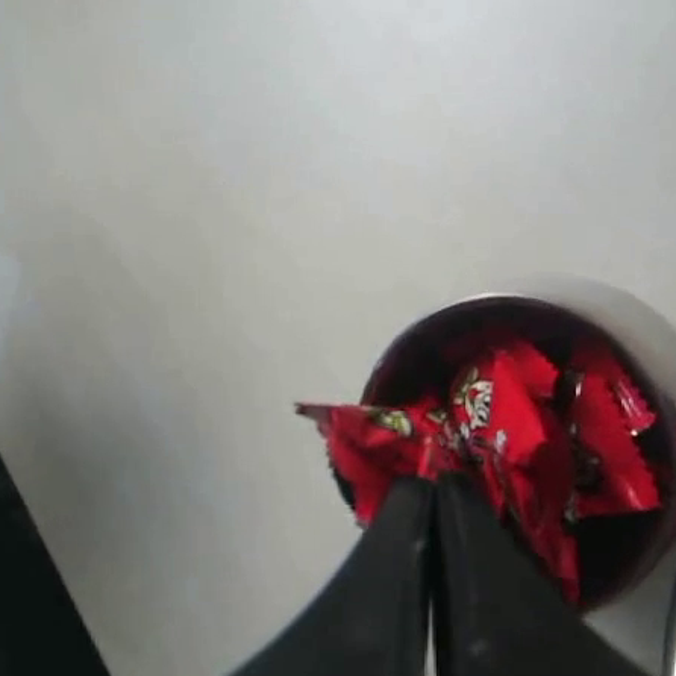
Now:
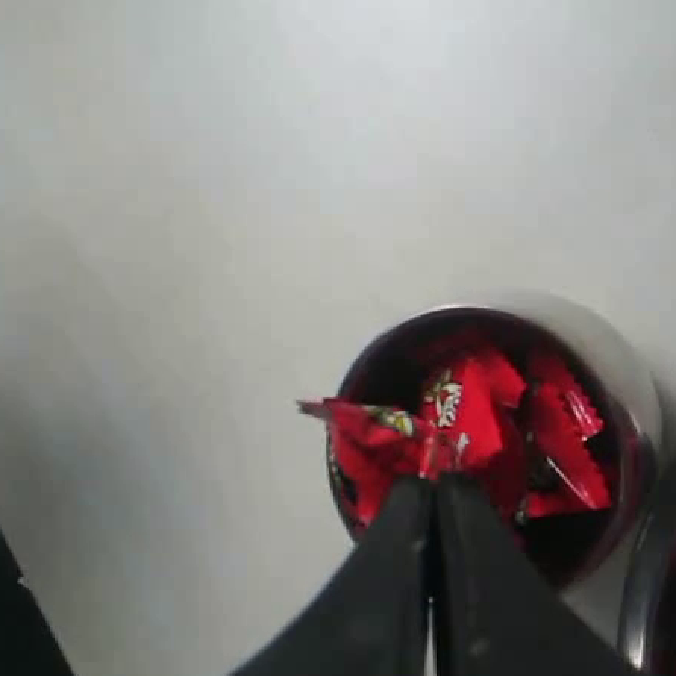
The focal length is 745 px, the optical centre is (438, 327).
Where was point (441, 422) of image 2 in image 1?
[474, 422]
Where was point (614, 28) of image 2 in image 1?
out of view
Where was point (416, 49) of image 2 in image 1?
[449, 23]
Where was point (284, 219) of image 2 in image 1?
[313, 203]
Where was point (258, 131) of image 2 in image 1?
[287, 113]
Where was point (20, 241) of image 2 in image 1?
[51, 229]
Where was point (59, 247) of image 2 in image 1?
[89, 235]
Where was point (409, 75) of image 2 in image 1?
[443, 50]
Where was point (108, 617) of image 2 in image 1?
[140, 608]
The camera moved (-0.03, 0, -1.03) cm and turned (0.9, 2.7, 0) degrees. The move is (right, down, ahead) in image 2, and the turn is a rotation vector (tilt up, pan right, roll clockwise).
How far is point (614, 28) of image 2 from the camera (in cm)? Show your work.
Match in image 1: out of view, so can't triangulate
Depth ≈ 22.7 cm
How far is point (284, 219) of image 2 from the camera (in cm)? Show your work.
Match in image 1: (313, 203)
Lens distortion: small
With the camera's turn undone = (313, 203) rotated by (-0.9, -2.7, 0) degrees = (277, 214)
Shift in x = 277 - 284 = -7 px, too small to triangulate
Depth ≈ 26.5 cm
